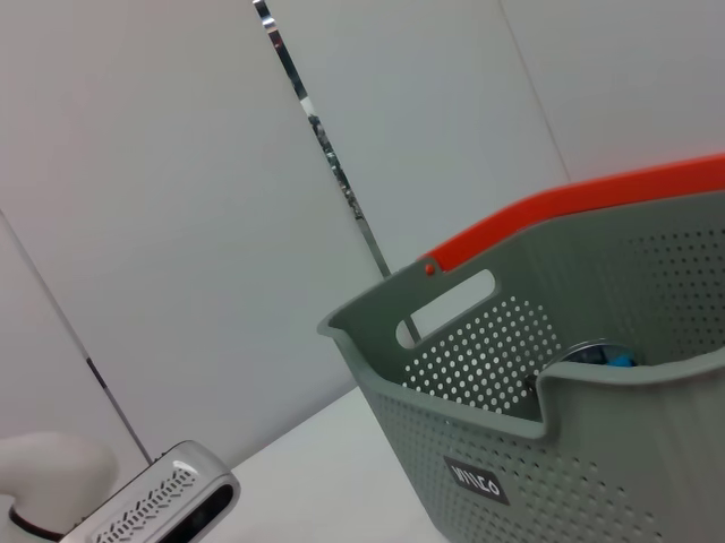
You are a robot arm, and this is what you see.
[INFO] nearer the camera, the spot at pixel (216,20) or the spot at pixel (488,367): the spot at pixel (488,367)
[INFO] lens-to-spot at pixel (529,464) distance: 345 millimeters
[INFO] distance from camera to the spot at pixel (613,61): 524 millimeters
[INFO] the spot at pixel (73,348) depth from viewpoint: 847 millimeters
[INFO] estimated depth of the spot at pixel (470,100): 684 millimeters
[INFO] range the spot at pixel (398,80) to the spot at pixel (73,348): 507 millimeters
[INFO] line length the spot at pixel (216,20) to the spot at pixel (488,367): 580 millimeters
